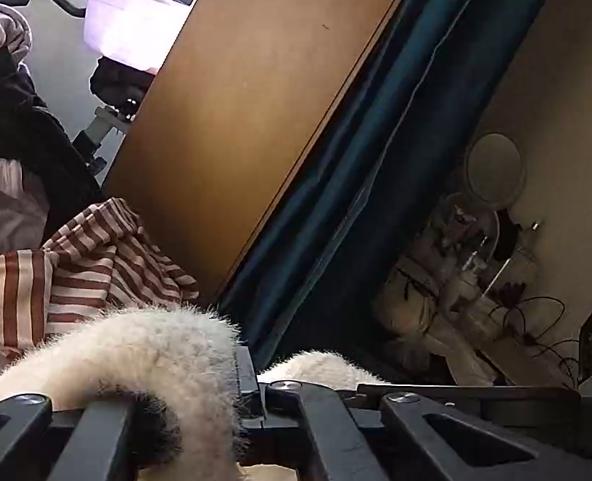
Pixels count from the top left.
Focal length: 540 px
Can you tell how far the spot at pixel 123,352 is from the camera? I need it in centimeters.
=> 9.1 cm
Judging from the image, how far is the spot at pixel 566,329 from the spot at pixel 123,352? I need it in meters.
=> 1.588 m
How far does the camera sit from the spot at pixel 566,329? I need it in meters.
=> 1.425 m
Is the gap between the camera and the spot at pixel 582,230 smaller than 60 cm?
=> no
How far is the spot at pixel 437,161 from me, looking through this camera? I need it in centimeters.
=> 71.1 cm
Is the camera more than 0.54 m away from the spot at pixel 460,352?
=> yes
